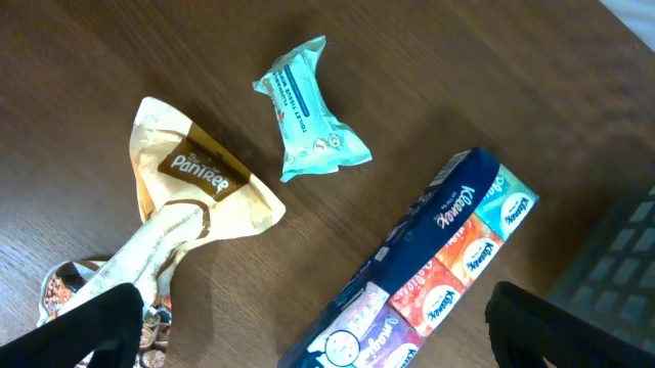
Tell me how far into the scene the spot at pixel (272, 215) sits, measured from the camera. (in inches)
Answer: 11.6
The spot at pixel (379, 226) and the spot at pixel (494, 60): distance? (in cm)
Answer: 22.7
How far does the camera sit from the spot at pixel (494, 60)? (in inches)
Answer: 14.5
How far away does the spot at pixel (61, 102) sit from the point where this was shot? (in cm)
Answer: 30.0
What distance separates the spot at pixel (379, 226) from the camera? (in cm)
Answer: 33.1
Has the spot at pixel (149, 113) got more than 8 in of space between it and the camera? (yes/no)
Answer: yes
